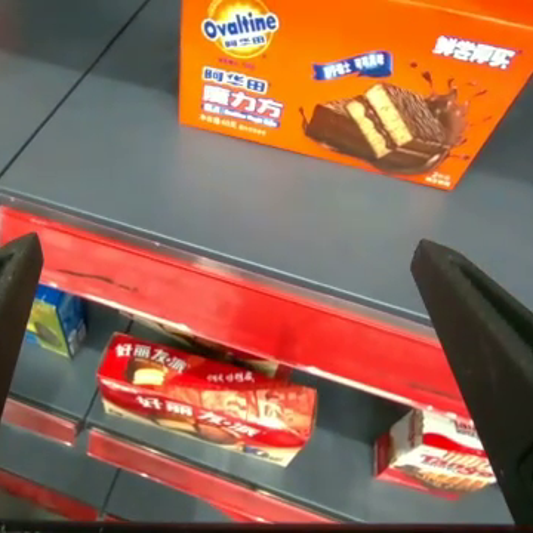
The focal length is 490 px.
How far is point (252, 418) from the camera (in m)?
0.52
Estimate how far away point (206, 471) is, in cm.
59.0
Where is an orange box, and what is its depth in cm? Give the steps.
Position in the image: (373, 83)
Opposite edges: (181, 94), (515, 94)
Size in the image = 515 - 181 = 334 px
True size ≈ 18.1 cm
Distance = focal length · true size / size in the image = 490 · 18.1 / 334 = 26.6 cm
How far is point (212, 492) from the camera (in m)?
0.61
